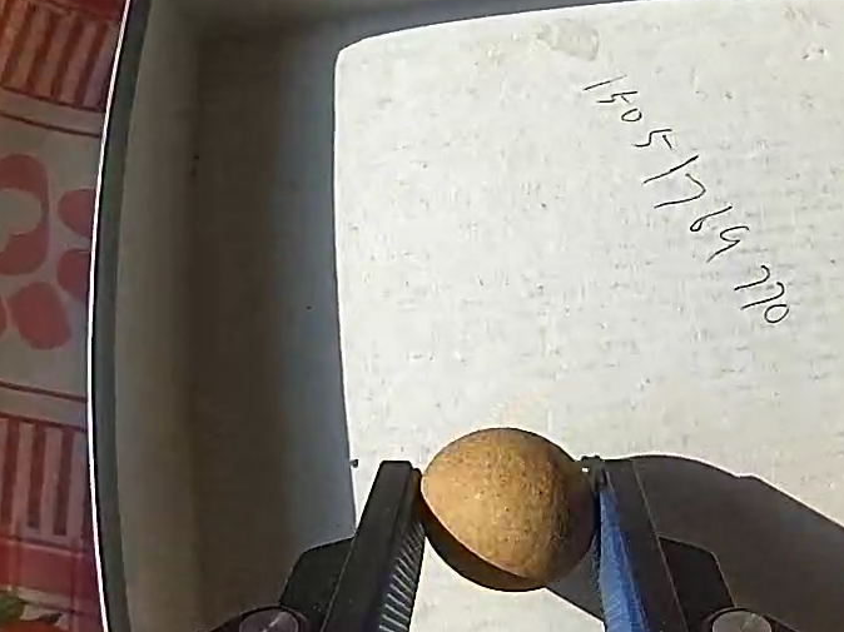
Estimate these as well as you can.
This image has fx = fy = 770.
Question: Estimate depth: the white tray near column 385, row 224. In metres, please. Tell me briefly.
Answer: It's roughly 0.157 m from the lens.

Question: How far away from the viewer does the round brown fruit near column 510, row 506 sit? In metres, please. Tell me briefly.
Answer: 0.105 m, roughly.

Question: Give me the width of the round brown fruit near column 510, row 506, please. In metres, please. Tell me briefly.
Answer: Best guess: 0.024 m.

